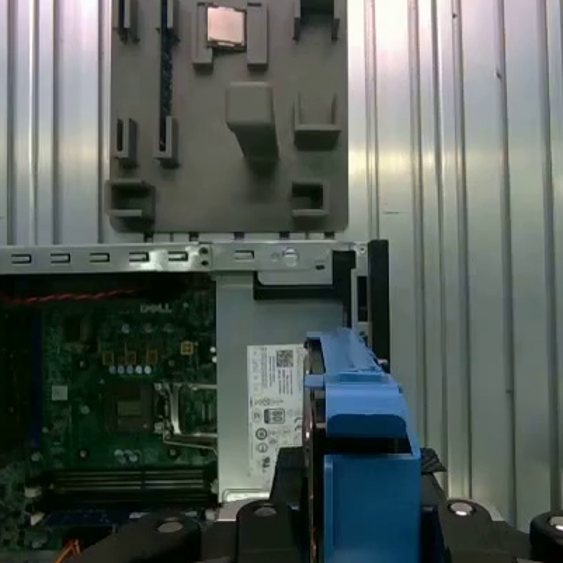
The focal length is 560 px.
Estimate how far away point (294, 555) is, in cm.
9.3
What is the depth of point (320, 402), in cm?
13.4
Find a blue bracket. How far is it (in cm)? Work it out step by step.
Location: (371, 490)
Edge pixels: (325, 459), (419, 450)
Size in the image = sqrt((419 - 325)^2 + (459 - 450)^2) = 94 px
Physical size: about 2.1 cm
Depth = focal length * physical size / size in the image = 560 * 2.1 / 94 = 12.5 cm
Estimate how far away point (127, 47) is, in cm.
48.7
